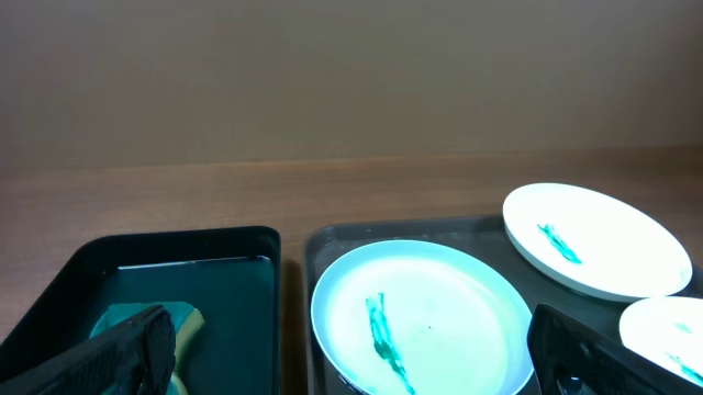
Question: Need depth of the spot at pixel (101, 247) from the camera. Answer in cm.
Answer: 33.8

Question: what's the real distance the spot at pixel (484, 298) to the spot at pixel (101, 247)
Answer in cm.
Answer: 36.5

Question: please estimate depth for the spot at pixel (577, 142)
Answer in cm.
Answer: 69.1

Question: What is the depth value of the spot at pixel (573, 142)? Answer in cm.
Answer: 68.9

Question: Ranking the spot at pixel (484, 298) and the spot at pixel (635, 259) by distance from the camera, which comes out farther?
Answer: spot at pixel (635, 259)

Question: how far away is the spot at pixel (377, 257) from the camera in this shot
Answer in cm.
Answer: 36.7

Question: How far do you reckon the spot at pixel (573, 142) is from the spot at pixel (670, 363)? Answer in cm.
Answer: 51.1

